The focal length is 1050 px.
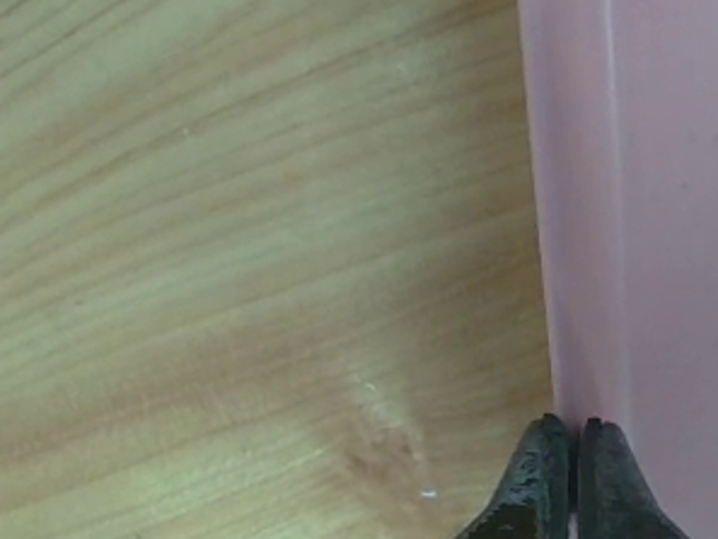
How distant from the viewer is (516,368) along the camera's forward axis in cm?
15.4

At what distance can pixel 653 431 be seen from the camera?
0.150 m

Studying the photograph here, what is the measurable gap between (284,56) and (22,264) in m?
0.053

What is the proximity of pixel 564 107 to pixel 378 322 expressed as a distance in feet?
0.141

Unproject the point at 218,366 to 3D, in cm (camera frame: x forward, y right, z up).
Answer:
(16.6, -2.0, -1.5)

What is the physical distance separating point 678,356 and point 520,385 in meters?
0.024

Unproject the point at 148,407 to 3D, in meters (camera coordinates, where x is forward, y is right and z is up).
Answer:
(0.173, -0.031, -0.022)

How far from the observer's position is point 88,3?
14.8 centimetres

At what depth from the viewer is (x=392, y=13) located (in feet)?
0.451

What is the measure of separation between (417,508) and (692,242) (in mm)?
63

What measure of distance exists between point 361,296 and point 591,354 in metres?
0.034

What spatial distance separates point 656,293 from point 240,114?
0.062 meters

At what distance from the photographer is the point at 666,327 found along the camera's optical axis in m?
0.144

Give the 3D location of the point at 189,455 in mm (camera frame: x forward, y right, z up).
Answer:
(175, -26, -30)

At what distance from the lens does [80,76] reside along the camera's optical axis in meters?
0.152

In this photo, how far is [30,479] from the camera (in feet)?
0.605

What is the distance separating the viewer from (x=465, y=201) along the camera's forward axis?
0.145m

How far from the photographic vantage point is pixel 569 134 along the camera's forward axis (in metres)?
0.137
